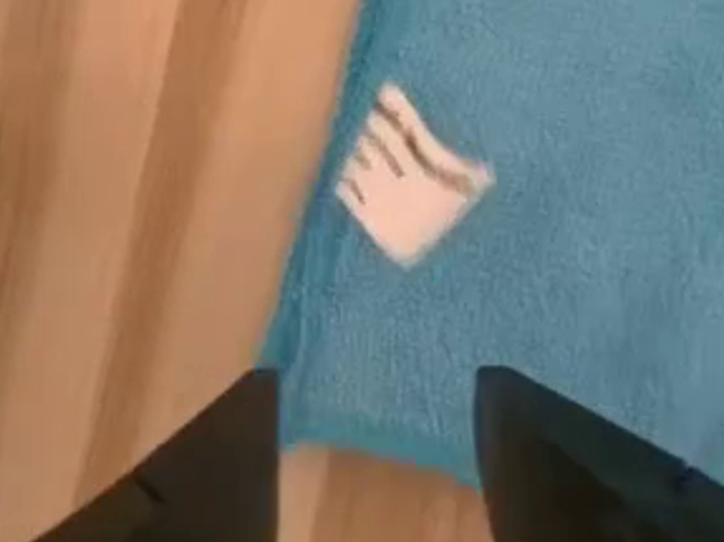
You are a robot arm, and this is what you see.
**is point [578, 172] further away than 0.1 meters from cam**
yes

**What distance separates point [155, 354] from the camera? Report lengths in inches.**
5.6 inches

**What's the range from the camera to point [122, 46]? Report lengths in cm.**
14.2 centimeters

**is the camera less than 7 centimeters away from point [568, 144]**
no

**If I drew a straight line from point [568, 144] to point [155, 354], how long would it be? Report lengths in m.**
0.080 meters

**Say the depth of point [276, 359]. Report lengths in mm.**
143 millimeters

